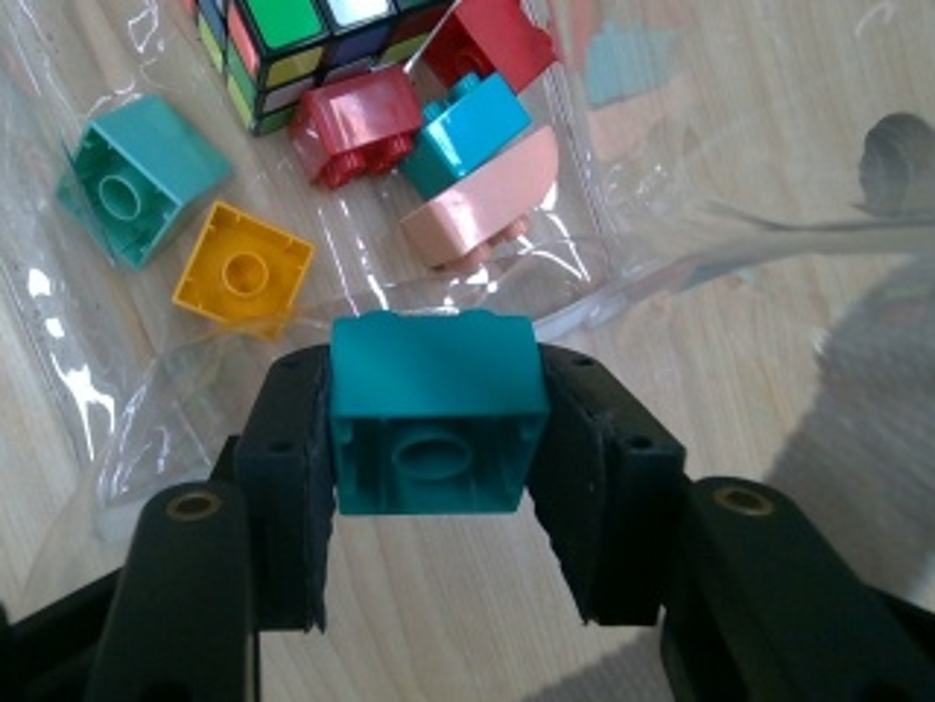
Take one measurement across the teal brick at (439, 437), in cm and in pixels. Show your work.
Real size: about 3.1 cm
Edge pixels: (439, 317), (439, 513)
Apparent size = 513 - 317 = 196 px
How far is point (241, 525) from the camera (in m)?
0.065
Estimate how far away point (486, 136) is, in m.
0.191
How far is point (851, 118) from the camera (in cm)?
26.6
